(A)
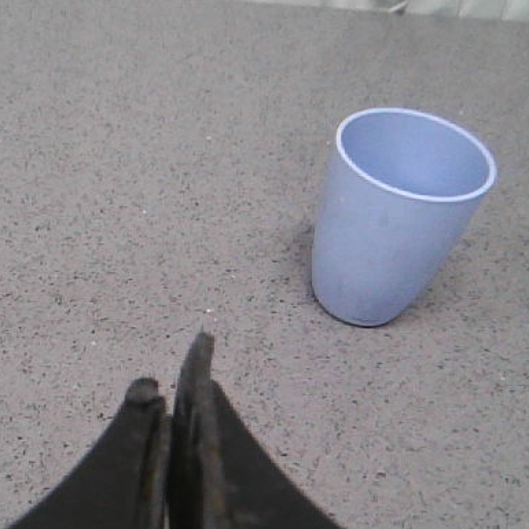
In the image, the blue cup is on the right.
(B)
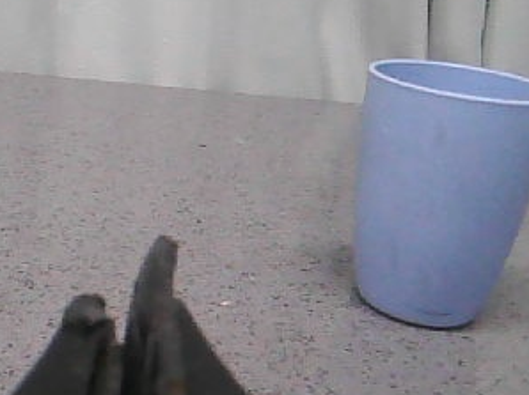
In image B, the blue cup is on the right.
